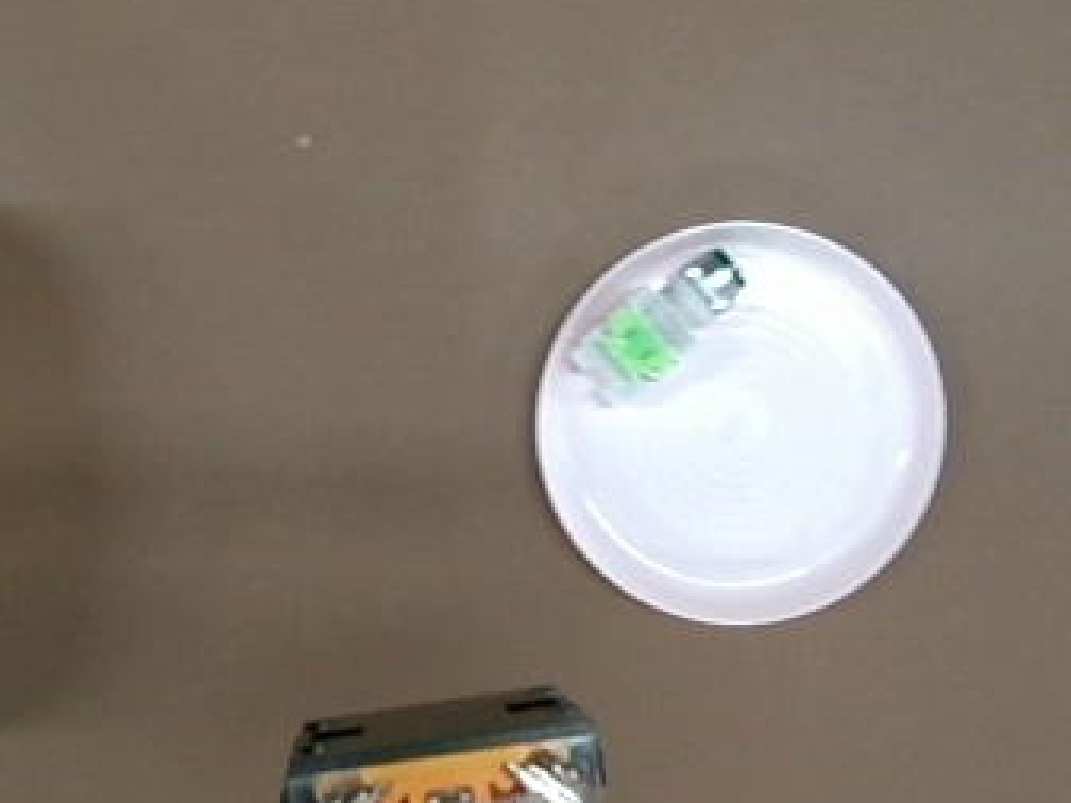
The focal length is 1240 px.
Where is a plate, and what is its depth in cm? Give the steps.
Position in the image: (760, 479)
Edge pixels: (537, 423), (945, 423)
Size in pixels = 945 - 537 = 408 px
Actual size ≈ 18.8 cm
Depth = focal length · actual size / size in pixels = 1240 · 18.8 / 408 = 57.1 cm
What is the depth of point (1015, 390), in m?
0.57
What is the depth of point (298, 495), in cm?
59.4
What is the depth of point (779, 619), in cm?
59.0
